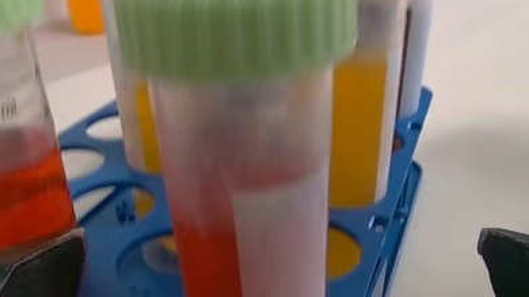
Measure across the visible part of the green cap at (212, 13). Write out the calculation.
True span ~ 3.4 cm
Edges: (115, 13), (356, 13)
Span in the image = 356 - 115 = 241 px
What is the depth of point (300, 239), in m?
0.090
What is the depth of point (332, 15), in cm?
7.1
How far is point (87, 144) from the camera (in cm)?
20.0
